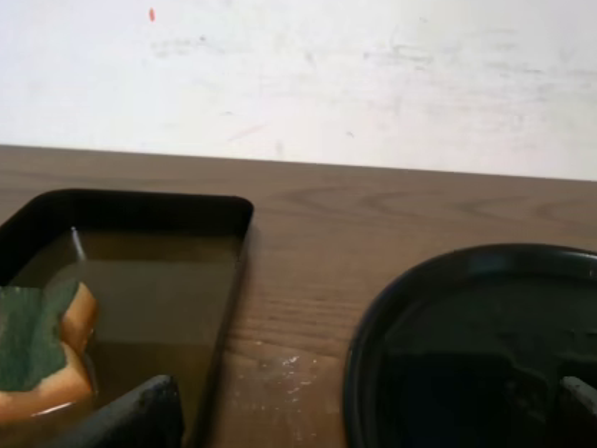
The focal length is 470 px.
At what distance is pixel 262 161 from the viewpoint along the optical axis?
2.011 ft

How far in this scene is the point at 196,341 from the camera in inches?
13.09

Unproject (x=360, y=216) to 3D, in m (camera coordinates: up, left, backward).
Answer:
(0.008, -0.067, -0.495)

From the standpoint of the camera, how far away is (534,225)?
48.4cm

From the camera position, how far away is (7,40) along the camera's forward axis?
0.573 meters

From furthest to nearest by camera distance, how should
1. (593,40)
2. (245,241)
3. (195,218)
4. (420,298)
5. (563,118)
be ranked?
(563,118), (593,40), (195,218), (245,241), (420,298)

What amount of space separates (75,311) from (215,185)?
252mm

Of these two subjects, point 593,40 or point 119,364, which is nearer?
point 119,364

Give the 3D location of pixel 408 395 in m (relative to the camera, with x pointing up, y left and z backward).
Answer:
(-0.111, -0.071, -0.289)

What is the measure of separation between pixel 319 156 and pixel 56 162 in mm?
313

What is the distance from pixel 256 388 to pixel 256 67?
38.5 centimetres

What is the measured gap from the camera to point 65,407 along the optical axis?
28.3 cm

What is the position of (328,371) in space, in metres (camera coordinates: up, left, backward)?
(-0.100, -0.021, -0.312)

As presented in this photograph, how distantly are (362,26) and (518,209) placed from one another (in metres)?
0.276

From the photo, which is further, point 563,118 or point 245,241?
point 563,118

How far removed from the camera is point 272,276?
0.404m

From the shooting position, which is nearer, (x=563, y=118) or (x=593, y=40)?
(x=593, y=40)

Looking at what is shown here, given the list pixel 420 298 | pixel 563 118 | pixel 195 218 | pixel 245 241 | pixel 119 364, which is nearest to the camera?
pixel 119 364

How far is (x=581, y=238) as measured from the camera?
0.461 metres

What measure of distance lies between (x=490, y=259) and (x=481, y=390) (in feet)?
0.463

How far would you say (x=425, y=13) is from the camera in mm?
510

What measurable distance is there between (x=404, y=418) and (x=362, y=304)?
0.112 meters

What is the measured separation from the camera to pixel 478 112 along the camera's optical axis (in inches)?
22.02
